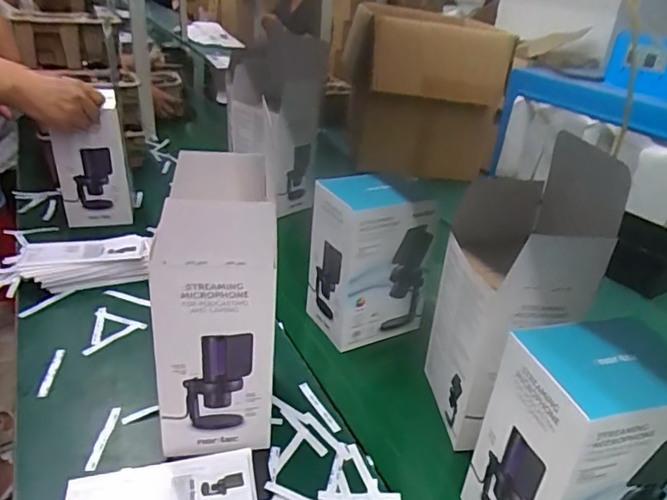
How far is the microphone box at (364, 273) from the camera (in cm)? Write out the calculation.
Opposite edges: (370, 173), (370, 344)
Physical span ~ 26.3 cm
Span in pixels = 344 - 173 = 171 px
Focal length ~ 530 px
Depth = focal length * physical span / span in pixels = 530 * 26.3 / 171 = 81.5 cm
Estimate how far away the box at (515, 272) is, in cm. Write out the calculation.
Opposite edges: (589, 143), (455, 451)
Physical span ~ 40.6 cm
Span in pixels = sqrt((589 - 455)**2 + (451 - 143)**2) = 336 px
Depth = focal length * physical span / span in pixels = 530 * 40.6 / 336 = 64.0 cm
